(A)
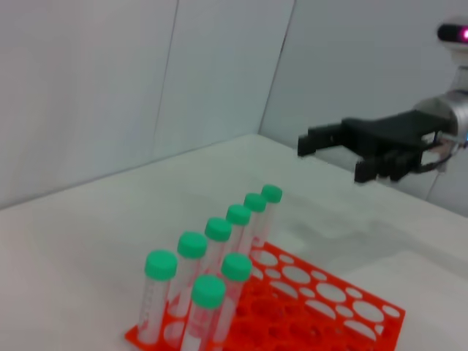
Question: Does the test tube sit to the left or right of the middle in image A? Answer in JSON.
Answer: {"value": "left"}

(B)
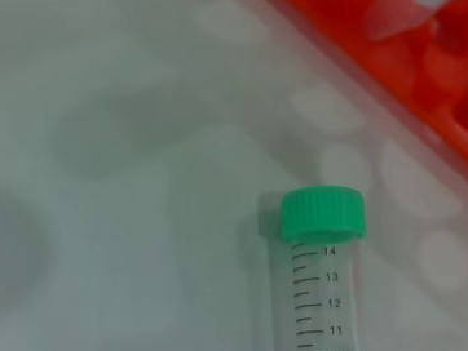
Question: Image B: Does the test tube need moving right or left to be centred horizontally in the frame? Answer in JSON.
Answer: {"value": "left"}

